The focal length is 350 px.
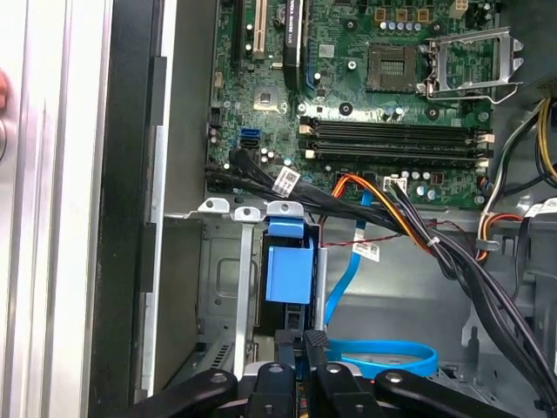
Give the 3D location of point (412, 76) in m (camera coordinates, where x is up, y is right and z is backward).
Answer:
(0.119, 0.118, -0.298)

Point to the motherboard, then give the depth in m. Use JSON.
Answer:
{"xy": [374, 95], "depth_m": 0.302}

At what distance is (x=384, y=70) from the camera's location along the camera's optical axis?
0.984 ft

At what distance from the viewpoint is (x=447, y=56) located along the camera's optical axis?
29.6cm

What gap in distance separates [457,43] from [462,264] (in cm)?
19.4

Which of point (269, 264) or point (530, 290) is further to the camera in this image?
point (530, 290)

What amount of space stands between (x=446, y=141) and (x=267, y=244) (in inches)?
8.15

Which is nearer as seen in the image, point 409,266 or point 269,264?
point 269,264

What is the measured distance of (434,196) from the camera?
0.954 ft

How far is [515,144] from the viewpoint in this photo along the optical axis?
0.29m

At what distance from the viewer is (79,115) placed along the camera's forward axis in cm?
33.8

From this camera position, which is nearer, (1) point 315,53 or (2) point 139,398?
(2) point 139,398

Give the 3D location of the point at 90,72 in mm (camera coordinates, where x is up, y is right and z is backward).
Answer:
(139, -183, -338)

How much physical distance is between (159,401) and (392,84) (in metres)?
0.29

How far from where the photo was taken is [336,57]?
30.4cm

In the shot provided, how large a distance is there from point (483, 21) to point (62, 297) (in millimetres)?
462

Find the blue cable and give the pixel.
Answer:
(383,353)

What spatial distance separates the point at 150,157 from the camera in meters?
0.15

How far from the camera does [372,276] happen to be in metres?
0.32
